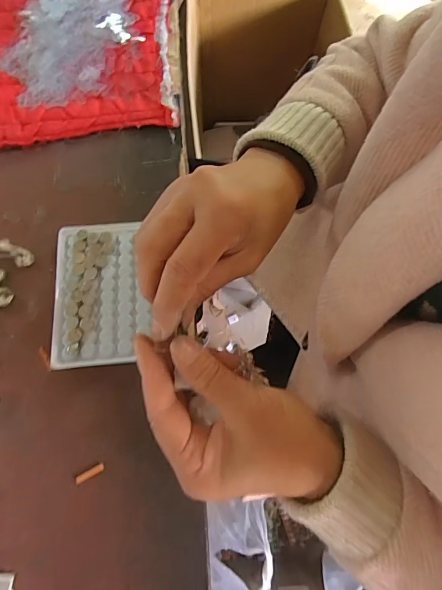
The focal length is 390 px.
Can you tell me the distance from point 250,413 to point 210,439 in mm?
27

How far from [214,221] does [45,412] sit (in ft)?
0.772

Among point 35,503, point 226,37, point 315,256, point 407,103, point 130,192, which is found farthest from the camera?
point 226,37

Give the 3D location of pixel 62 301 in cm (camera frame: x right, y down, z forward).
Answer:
(-14.4, 0.1, 36.0)

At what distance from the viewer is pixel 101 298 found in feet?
1.182

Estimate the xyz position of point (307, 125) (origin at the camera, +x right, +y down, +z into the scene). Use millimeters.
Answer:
(63, -125, 264)

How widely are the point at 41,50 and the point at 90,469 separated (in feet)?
1.438

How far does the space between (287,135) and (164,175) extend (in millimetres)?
173

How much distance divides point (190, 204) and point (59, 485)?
0.256 m

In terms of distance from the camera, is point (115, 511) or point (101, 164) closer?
point (115, 511)

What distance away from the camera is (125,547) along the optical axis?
328 mm

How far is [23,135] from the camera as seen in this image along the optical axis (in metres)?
0.391

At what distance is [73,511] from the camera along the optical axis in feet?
1.076

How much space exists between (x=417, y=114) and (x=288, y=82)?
93.4 centimetres

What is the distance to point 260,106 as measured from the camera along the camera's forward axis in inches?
42.04

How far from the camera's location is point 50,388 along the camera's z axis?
339 mm

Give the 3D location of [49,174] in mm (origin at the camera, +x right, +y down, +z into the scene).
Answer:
(-176, -127, 387)

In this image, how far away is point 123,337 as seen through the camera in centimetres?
35.6

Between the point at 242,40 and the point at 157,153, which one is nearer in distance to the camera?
the point at 157,153

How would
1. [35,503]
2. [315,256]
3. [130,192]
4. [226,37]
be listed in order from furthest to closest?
[226,37]
[315,256]
[130,192]
[35,503]

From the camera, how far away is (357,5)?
1416 mm

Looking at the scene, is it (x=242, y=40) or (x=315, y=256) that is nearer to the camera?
(x=315, y=256)

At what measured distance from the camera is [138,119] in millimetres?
401
